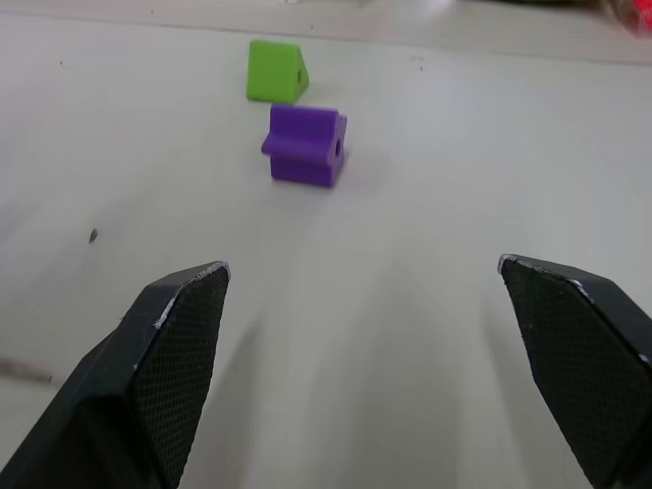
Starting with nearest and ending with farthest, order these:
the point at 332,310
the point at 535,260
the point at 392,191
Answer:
the point at 535,260 → the point at 332,310 → the point at 392,191

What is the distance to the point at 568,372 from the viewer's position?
7.4 cm

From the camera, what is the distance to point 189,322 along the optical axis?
7.6 centimetres

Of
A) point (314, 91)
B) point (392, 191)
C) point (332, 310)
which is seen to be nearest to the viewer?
point (332, 310)

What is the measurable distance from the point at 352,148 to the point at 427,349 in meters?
0.111

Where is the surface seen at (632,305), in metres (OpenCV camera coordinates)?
(0.052, 0.011, 0.067)

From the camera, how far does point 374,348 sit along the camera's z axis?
117 millimetres

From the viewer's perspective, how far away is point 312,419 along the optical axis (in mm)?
104

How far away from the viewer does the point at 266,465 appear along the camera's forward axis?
0.096 m

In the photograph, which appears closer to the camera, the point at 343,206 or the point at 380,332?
the point at 380,332

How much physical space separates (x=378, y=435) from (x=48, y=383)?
0.307ft

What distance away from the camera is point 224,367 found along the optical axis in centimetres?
11.4

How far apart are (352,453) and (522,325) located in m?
0.052

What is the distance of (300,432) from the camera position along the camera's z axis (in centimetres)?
10.2

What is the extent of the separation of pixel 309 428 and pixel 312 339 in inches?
1.01

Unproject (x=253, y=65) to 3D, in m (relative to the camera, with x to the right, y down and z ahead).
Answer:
(-0.040, -0.095, 0.215)

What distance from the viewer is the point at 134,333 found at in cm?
6.4

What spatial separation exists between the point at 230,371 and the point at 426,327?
2.34 inches

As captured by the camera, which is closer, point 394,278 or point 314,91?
point 394,278

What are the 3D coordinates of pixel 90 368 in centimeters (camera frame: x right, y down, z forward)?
(-3.6, 1.9, 5.9)

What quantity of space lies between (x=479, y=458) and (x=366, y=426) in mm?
28

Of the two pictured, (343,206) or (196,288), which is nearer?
(196,288)

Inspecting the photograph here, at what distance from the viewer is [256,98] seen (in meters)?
0.223
